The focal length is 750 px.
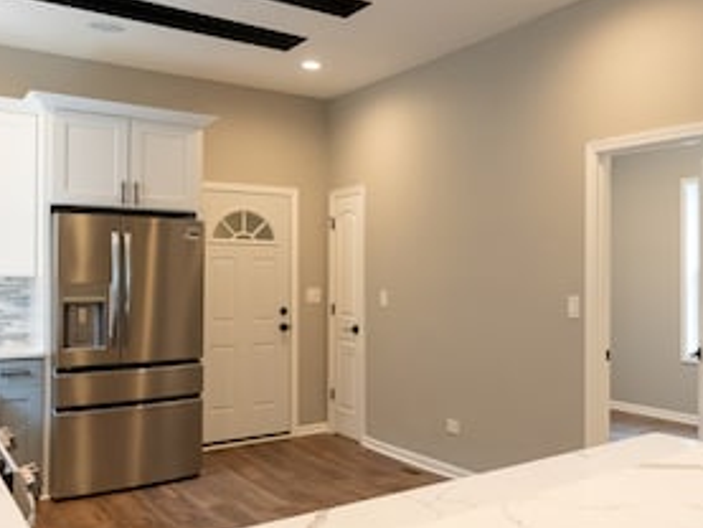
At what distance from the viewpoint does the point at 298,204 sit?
6.37 meters

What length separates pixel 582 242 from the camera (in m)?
4.03

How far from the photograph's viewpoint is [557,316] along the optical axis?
4196 mm

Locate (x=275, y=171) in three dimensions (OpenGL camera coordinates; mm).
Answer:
(-569, 748, -6297)

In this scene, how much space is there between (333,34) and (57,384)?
2.71m

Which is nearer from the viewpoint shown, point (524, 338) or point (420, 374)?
point (524, 338)

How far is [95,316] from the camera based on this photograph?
4924 millimetres

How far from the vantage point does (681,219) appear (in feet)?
20.5

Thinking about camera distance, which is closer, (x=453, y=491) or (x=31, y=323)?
(x=453, y=491)

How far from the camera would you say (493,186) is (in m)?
4.70

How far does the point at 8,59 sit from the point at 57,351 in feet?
6.59

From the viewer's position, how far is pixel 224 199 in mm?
6080

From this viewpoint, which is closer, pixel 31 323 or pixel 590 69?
pixel 590 69

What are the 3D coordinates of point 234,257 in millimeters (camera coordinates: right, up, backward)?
(-858, 48, -6095)

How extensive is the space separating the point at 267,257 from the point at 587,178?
117 inches

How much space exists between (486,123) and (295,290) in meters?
2.32

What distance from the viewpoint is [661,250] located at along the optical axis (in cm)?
640

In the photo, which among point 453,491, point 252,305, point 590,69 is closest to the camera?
point 453,491

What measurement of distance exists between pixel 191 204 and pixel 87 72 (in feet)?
4.09

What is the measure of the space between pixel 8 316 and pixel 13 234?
0.64 meters

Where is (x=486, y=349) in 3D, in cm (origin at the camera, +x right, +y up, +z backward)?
(88, -55, -475)

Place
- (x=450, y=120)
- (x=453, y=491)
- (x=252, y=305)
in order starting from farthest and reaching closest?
(x=252, y=305)
(x=450, y=120)
(x=453, y=491)

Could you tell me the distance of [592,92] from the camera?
3999 millimetres
